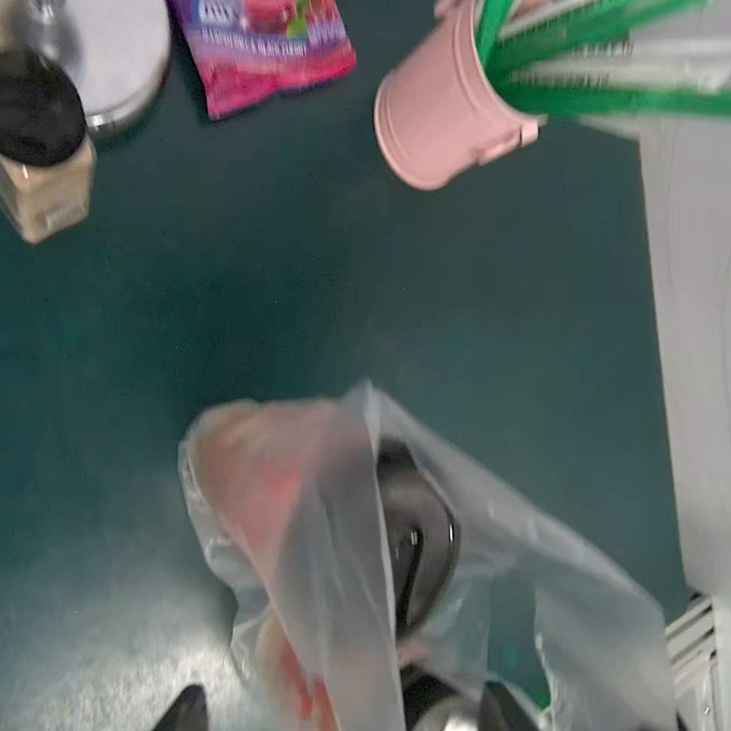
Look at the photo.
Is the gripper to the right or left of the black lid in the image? right
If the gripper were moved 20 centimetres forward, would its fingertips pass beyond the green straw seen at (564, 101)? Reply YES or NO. NO
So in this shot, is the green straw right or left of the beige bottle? right
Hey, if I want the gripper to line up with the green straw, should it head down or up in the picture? up
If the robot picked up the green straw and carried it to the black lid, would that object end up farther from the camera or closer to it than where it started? closer
